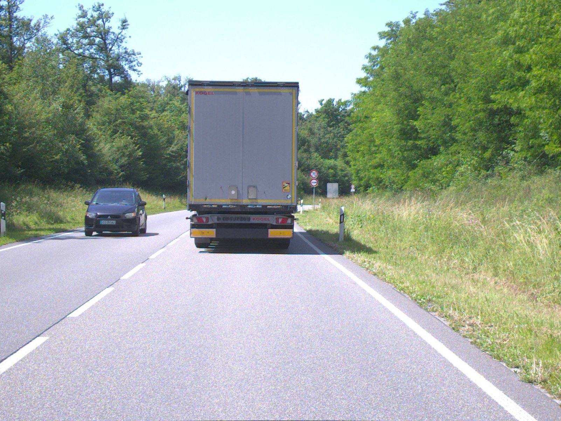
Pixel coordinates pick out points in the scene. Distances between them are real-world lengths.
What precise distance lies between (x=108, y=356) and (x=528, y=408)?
13.1 ft

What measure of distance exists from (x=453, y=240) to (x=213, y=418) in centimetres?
1881

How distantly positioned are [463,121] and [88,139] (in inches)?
1260

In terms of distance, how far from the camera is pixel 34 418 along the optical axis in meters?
7.80

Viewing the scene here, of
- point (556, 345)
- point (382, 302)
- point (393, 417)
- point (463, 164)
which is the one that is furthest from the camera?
point (463, 164)

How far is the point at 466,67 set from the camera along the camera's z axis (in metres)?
49.1

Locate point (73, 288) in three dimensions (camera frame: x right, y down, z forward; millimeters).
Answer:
(-3065, 1145, 17789)

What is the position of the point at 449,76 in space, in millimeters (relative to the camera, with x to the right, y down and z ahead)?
(7752, -6089, 55077)

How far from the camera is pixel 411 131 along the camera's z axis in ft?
199

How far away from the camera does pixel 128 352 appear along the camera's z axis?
11.1 meters

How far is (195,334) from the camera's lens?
40.7 feet

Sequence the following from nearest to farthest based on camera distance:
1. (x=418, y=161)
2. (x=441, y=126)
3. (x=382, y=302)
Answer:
(x=382, y=302) → (x=441, y=126) → (x=418, y=161)

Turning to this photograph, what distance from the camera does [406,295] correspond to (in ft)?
56.6

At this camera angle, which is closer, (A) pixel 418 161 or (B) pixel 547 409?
(B) pixel 547 409

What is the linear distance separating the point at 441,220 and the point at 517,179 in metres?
12.8

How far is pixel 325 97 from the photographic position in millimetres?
26940

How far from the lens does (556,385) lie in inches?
364

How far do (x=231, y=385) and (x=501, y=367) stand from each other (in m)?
2.52

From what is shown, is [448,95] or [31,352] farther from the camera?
[448,95]

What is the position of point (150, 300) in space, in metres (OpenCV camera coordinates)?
(-1.73, 1.20, 16.08)

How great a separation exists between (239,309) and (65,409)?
22.4 ft

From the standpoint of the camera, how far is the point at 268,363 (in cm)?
1033
